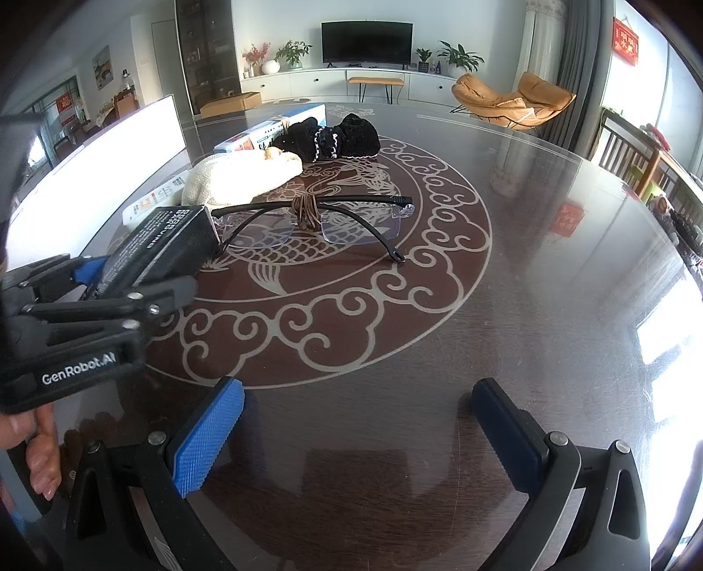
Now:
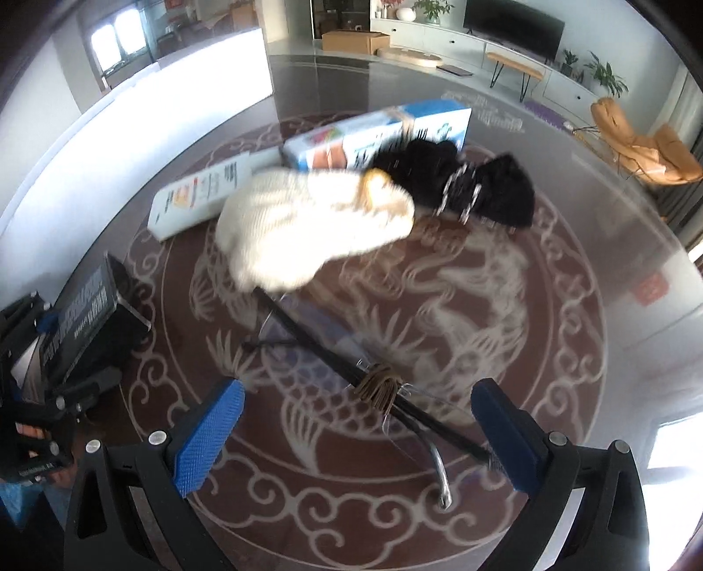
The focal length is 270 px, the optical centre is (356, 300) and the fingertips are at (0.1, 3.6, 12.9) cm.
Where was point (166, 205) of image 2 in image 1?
[135, 211]
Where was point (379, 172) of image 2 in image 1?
[274, 147]
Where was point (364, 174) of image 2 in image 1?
[266, 149]
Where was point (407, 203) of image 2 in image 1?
[296, 156]
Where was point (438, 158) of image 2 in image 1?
[306, 126]
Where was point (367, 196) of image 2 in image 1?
[270, 156]
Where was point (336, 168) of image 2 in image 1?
[248, 149]
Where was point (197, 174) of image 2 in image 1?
[152, 192]
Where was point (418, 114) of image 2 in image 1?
[291, 115]
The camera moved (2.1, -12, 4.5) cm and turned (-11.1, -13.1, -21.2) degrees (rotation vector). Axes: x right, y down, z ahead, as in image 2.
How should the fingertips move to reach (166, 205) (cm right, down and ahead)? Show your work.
Same point in image 1: (135, 211)
Lens distortion: too large to triangulate
Estimated depth ≈ 15.6 cm
Right of the camera ≈ -14.2 cm
Down from the camera ≈ -7.2 cm
From the fingertips = (right, down, depth) - fingertips = (-14.2, -7.2, 15.6) - (0.1, 3.6, 12.9) = (-14.3, -10.8, 2.7) cm
If I closed now, would that point be between the fingertips? no
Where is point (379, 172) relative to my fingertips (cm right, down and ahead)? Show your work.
Same point in image 1: (274, 147)
Lens distortion: too large to triangulate
Estimated depth ≈ 14.5 cm
Right of the camera ≈ 1.4 cm
Down from the camera ≈ -7.5 cm
From the fingertips = (right, down, depth) - fingertips = (1.4, -7.5, 14.5) - (0.1, 3.6, 12.9) = (1.3, -11.1, 1.6) cm
If I closed now, would that point be between the fingertips? no
